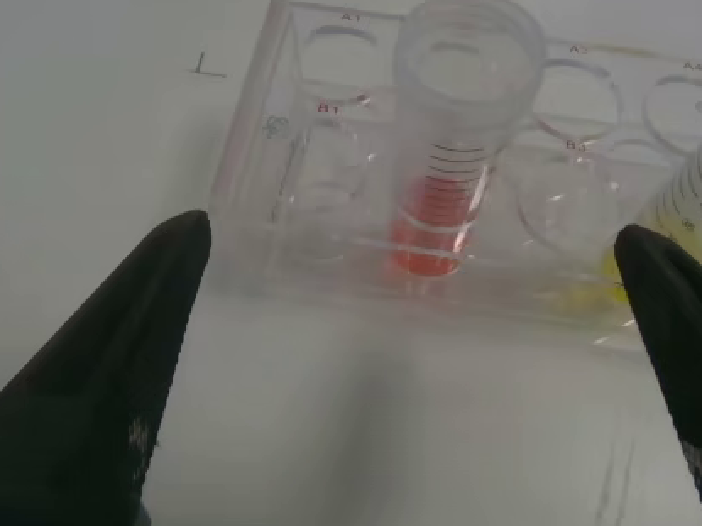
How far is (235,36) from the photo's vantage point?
0.883 feet

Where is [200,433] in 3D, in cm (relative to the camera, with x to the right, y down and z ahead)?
(-5.4, 6.1, 19.8)

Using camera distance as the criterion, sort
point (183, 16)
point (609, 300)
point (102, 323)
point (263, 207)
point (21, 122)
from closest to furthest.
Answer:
point (102, 323) < point (609, 300) < point (263, 207) < point (21, 122) < point (183, 16)

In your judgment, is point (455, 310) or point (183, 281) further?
point (455, 310)

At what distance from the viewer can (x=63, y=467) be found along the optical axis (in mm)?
68

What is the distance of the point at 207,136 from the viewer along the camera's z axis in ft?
0.809

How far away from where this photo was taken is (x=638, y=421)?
0.196 meters

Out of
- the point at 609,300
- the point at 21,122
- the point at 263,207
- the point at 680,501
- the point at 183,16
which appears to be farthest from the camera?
the point at 183,16

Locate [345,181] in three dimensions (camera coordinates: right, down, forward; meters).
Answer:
(-0.002, -0.034, 0.230)

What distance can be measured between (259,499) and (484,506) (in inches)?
3.04

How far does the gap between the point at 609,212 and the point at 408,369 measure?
0.104 metres

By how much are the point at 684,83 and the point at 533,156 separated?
93 mm

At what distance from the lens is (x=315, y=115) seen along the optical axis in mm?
248

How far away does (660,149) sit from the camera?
0.768 ft

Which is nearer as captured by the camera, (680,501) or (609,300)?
(680,501)

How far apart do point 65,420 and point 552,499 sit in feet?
0.551

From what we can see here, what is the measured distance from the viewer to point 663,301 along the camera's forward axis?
0.326ft

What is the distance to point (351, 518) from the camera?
18.6 cm

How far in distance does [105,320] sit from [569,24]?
0.267 meters

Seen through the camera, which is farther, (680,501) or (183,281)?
(680,501)

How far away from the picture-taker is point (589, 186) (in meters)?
0.223

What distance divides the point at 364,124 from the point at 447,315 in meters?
0.092

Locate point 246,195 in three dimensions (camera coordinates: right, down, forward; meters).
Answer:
(-0.044, -0.029, 0.235)
